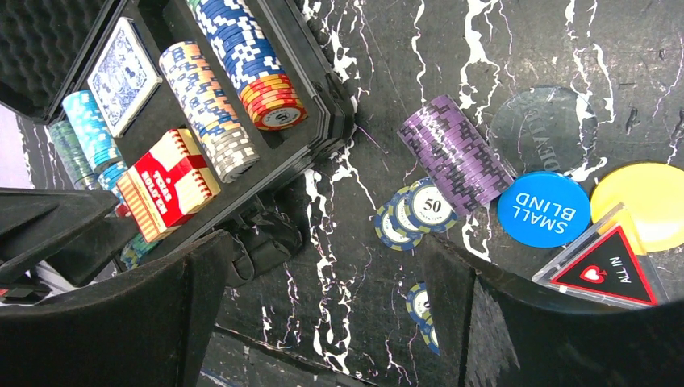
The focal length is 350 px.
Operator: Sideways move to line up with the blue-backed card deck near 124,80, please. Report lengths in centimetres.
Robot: left by 18.3
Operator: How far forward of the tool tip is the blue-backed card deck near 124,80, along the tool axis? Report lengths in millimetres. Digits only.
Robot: 197
